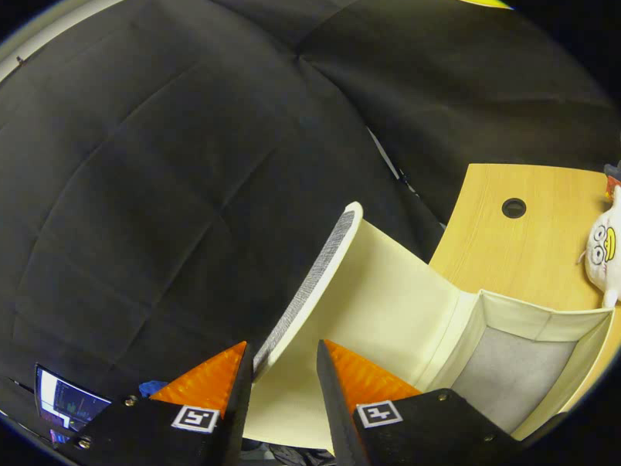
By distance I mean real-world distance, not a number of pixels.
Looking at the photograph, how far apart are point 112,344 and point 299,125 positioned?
0.882 m

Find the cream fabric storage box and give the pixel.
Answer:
[553, 319]

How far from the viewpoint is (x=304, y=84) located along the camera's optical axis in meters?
0.600

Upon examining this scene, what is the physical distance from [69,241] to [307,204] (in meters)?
0.639

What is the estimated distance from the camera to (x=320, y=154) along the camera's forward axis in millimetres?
681

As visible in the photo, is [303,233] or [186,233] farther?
[303,233]

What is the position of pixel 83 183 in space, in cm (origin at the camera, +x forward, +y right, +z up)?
(36.1, -49.3, 13.2)

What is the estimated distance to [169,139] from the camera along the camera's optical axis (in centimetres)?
46.6

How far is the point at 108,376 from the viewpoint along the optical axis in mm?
439

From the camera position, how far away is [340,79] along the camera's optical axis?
1.966 ft

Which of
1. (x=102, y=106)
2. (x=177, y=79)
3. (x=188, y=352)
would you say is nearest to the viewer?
(x=102, y=106)

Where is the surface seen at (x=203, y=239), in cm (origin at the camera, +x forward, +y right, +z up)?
(56.4, -25.7, -1.7)

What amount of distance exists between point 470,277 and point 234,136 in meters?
0.664

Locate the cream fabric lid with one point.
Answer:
(352,296)

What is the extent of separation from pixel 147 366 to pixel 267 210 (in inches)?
25.70

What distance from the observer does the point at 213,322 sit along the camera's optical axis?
61.1cm

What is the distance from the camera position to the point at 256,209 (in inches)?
24.70

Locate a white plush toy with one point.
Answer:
(619,253)

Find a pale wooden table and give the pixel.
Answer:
[507,250]

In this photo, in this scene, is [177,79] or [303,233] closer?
[177,79]

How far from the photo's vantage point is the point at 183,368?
22.71 inches
